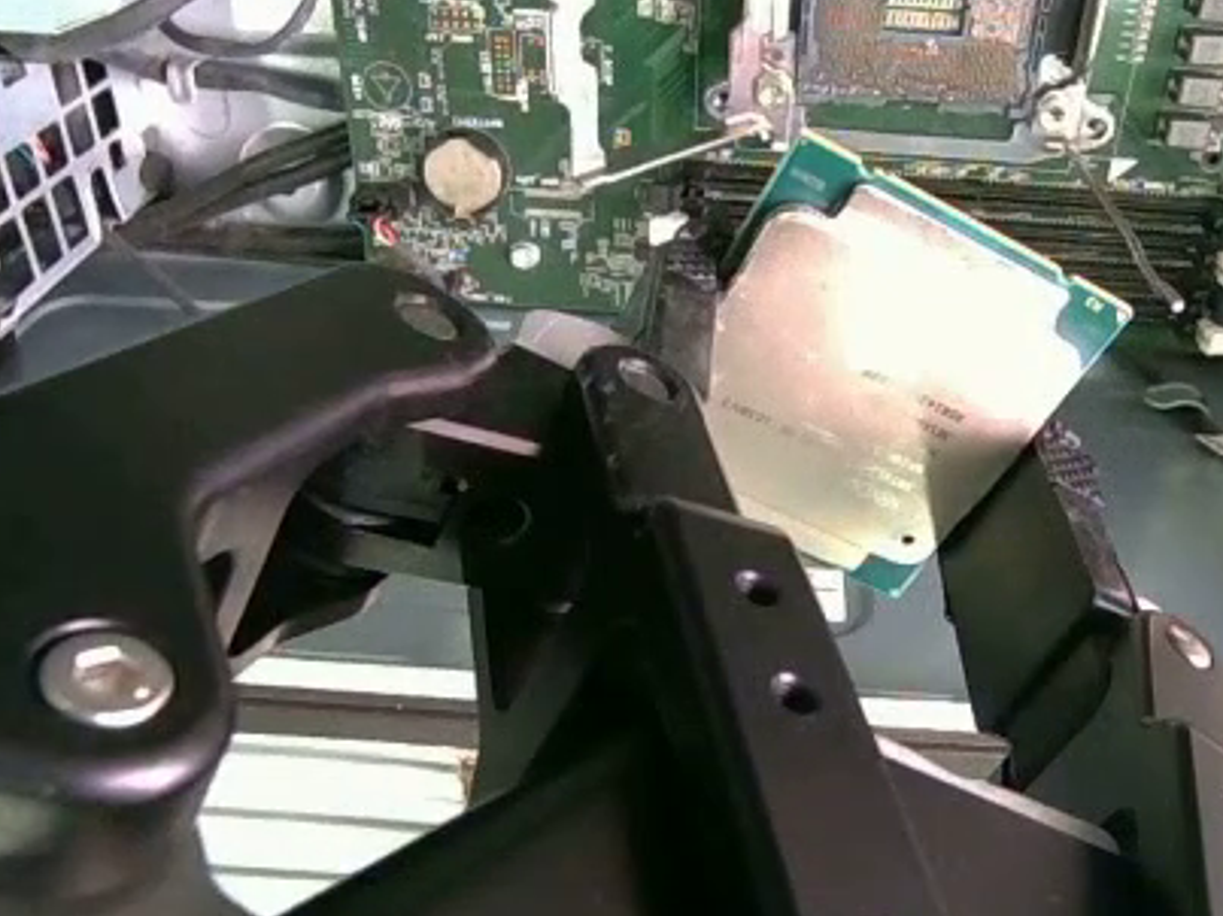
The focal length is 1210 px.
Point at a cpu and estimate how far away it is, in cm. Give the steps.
Location: (914, 350)
Edge pixels: (722, 293), (1014, 455)
Apparent size = √((1014 − 722)² + (455 − 293)²) = 334 px
True size ≈ 4.3 cm
Distance = focal length × true size / apparent size = 1210 × 4.3 / 334 = 15.6 cm
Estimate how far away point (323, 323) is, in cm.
10.0
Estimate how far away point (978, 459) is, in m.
0.15
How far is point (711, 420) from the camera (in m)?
0.15
